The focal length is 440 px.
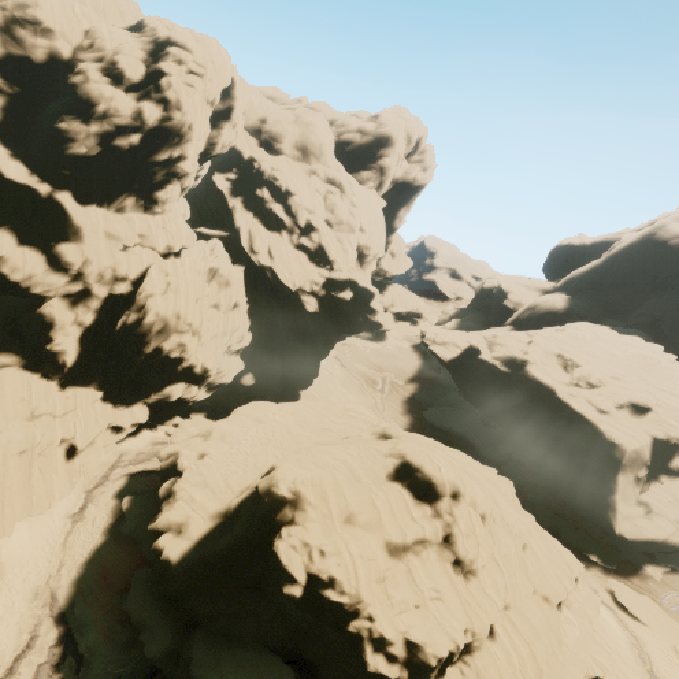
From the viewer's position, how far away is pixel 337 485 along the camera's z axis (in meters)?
22.6

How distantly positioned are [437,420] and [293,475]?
46950 mm

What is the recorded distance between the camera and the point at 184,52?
38.2 metres

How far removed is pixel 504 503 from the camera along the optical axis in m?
31.5

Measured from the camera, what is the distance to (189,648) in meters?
22.9

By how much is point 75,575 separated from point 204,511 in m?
9.28

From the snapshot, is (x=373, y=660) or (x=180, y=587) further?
(x=180, y=587)

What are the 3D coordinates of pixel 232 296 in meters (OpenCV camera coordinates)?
(-12.21, -5.04, 49.01)

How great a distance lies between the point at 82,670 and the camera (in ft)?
73.9

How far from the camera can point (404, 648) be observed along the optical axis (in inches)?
789

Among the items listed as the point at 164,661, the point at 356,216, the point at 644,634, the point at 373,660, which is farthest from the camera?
the point at 356,216

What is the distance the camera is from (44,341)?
34.5m

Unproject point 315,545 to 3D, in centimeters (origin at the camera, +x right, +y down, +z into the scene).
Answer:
(-112, 927, 2069)

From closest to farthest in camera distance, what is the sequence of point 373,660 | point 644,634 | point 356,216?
1. point 373,660
2. point 644,634
3. point 356,216

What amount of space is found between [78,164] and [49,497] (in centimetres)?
2629

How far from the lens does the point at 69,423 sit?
35009 millimetres

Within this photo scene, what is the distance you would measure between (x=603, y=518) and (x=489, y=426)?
79.2 feet

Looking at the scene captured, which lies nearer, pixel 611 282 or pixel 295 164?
pixel 295 164

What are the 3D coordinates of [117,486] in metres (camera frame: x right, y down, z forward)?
(-17.50, 11.40, 34.88)

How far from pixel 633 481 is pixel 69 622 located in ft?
154

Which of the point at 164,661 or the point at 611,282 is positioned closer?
the point at 164,661

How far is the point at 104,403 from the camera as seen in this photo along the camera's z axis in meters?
39.2

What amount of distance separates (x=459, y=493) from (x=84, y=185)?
37547 mm
